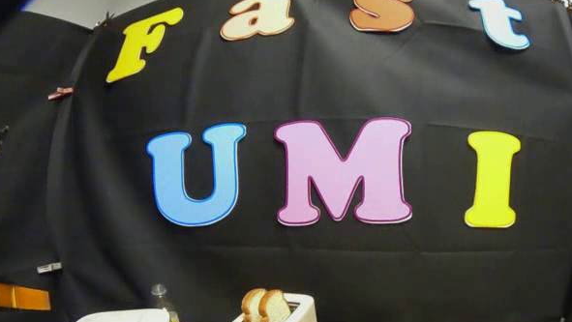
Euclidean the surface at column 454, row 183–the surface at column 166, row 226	831 millimetres.
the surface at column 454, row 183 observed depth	742 millimetres.
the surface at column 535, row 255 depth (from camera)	657 millimetres.
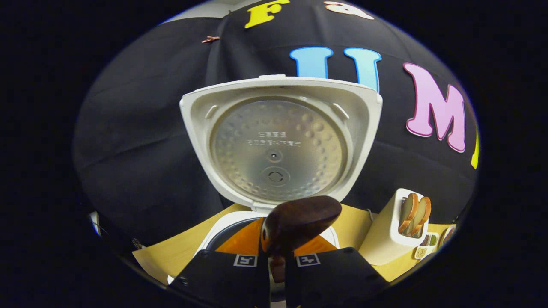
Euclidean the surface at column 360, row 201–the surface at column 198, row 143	582 millimetres.
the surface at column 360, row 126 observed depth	127 millimetres.
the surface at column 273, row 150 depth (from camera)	170 millimetres.
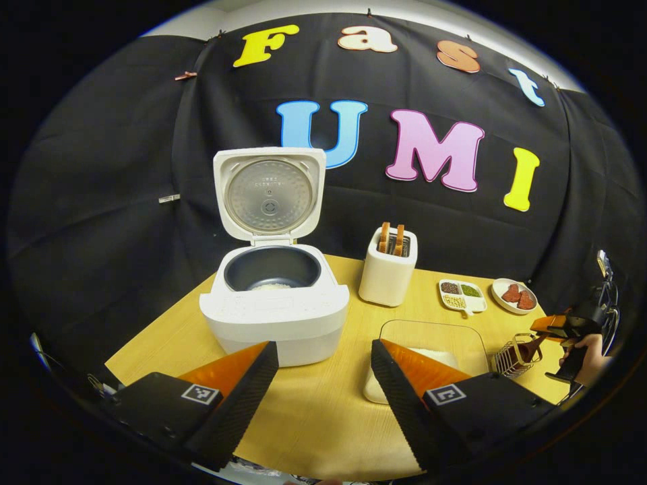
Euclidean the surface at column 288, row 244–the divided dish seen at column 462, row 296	542 millimetres.
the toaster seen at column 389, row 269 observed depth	480 millimetres.
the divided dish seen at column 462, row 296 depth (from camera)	539 millimetres.
